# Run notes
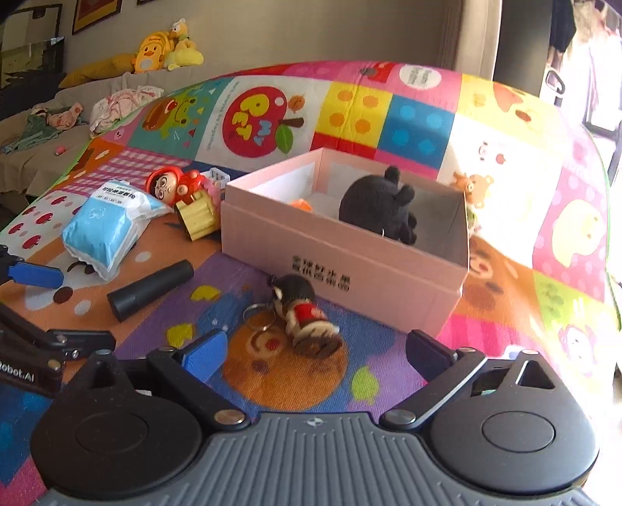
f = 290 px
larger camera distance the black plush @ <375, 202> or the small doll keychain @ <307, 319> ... The black plush.
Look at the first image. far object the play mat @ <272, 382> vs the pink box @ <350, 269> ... The pink box.
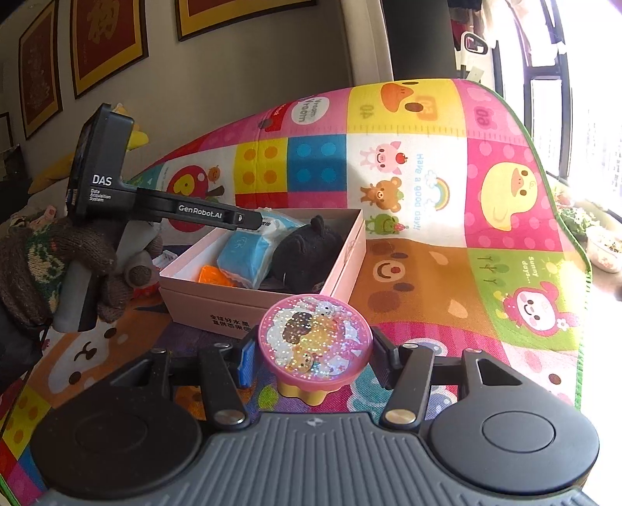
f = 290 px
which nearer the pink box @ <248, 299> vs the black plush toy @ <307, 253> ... The pink box.
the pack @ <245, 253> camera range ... 13.4 in.
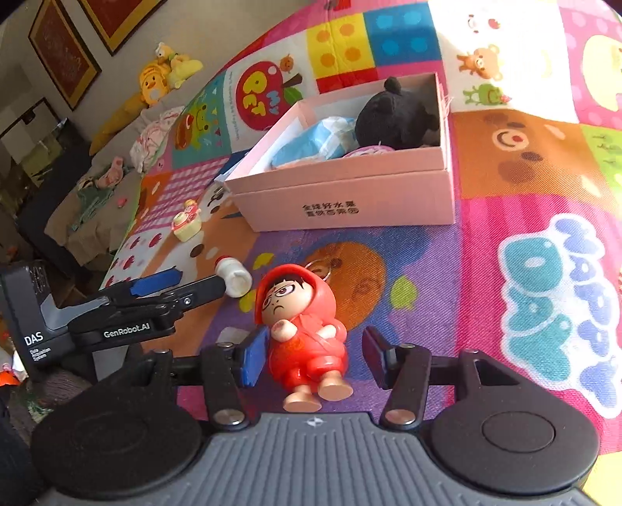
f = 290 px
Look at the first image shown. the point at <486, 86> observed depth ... 14.0 in.
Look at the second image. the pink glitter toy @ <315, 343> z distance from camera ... 4.5 in.
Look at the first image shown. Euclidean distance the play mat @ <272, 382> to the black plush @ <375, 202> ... 7.3 in.
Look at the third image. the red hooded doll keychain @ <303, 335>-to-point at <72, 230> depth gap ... 53.5 in.
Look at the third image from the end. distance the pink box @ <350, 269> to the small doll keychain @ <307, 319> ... 2.0 in.
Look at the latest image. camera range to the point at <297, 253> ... 10.1 in.
